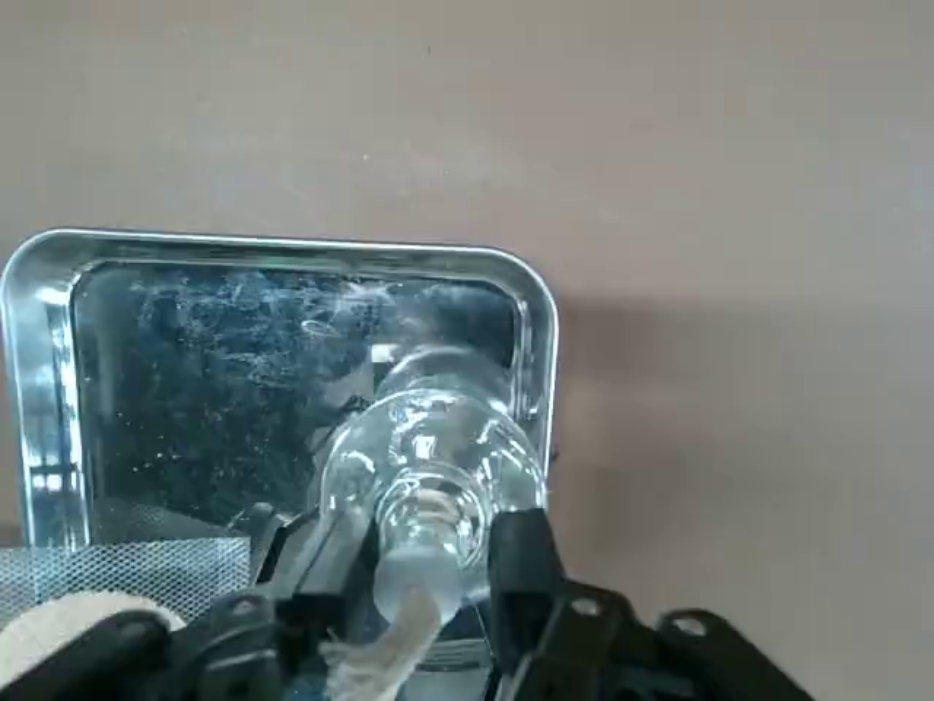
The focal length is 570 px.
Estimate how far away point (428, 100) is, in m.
0.209
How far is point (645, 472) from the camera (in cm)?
23.2
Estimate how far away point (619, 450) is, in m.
0.230
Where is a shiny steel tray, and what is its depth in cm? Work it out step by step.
Position in the image: (186, 368)
Edges: (12, 393), (557, 337)
Apparent span = √((557 − 12)² + (393 − 337)²) = 548 px
Actual span ≈ 20.5 cm
Depth = focal length × actual span ÷ apparent span = 570 × 20.5 ÷ 548 = 21.3 cm
